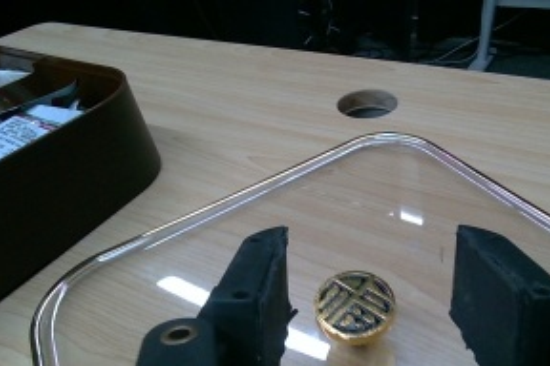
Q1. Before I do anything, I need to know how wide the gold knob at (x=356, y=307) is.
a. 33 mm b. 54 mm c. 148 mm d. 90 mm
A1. a. 33 mm

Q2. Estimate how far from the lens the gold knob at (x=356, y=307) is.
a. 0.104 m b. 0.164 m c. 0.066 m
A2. b. 0.164 m

